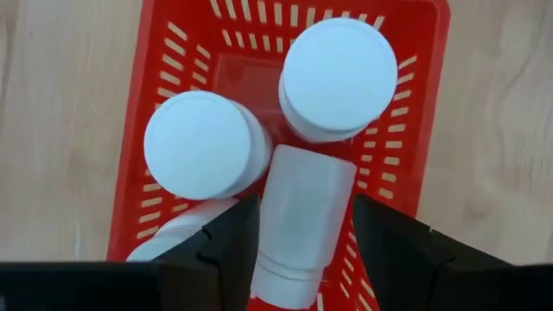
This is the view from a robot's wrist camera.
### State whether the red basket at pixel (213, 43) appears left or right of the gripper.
left

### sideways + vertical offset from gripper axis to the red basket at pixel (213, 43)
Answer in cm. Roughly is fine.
You'd move 4 cm left and 6 cm up.

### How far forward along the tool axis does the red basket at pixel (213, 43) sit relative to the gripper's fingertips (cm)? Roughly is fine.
Around 6 cm forward.

